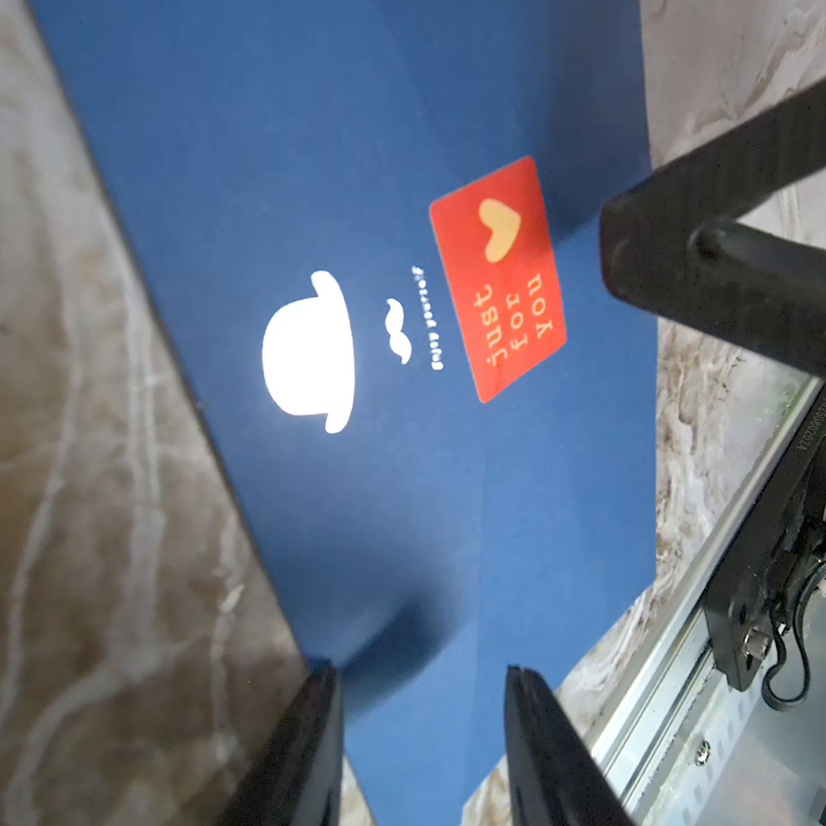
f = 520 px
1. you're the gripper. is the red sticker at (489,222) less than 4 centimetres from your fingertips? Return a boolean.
False
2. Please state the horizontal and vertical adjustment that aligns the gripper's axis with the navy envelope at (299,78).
1.7 centimetres to the left, 9.3 centimetres up
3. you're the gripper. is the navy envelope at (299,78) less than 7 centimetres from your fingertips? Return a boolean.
False
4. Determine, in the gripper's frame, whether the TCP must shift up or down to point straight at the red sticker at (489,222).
Up
